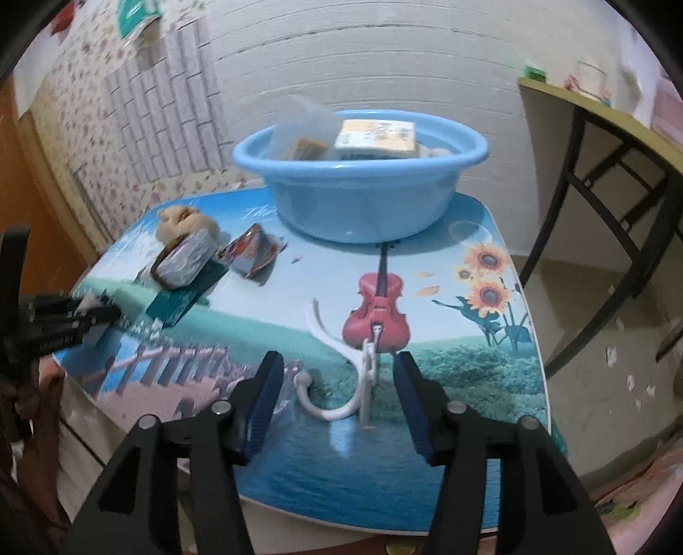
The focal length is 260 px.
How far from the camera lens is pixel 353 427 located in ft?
0.427

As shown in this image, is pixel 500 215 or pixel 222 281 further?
pixel 500 215

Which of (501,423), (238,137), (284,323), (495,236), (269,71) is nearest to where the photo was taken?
(501,423)

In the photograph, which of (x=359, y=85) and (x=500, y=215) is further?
(x=500, y=215)

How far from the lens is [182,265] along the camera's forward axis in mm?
187

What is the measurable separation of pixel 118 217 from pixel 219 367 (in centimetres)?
155.2

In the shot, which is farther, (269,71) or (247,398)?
(269,71)

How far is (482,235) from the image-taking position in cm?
23.8

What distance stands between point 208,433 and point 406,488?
0.103 m

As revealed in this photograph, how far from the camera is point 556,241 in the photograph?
2.448 ft

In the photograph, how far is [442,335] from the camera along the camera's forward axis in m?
0.165

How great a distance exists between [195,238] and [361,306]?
0.151 m

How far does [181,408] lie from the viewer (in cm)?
14.0

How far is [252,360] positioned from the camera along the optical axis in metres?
0.165

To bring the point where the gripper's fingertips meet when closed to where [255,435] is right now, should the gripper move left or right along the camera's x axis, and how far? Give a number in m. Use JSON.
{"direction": "left", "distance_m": 0.028}

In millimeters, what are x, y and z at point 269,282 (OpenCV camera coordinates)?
(-58, -5, 216)

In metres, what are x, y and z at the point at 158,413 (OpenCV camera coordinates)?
(-0.126, 0.088, 0.136)

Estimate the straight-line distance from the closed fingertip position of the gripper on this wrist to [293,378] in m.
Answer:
0.043

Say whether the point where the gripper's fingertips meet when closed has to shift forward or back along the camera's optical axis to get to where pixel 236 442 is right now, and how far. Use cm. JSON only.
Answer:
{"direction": "back", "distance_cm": 6.6}

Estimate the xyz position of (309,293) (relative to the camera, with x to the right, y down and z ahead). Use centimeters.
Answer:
(-2.3, 0.4, 20.3)

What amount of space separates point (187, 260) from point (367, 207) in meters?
0.151

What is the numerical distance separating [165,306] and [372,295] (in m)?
0.183

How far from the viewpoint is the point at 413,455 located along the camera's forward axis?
0.374 feet

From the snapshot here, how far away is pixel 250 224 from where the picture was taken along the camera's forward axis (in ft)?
0.953

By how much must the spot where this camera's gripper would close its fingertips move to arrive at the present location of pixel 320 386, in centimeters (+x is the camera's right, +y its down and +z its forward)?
(-1.2, 2.2, 2.0)

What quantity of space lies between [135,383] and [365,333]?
0.186 meters

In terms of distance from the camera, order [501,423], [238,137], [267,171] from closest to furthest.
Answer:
[501,423]
[267,171]
[238,137]
